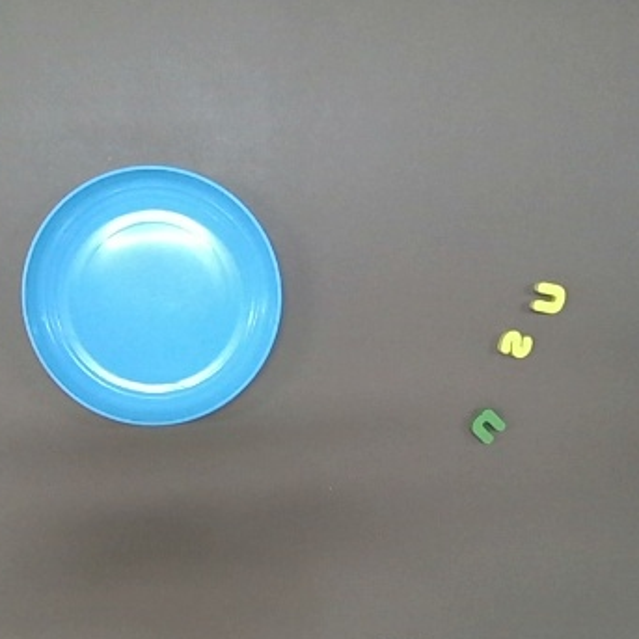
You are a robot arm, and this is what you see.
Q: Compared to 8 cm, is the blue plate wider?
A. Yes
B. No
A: A. Yes
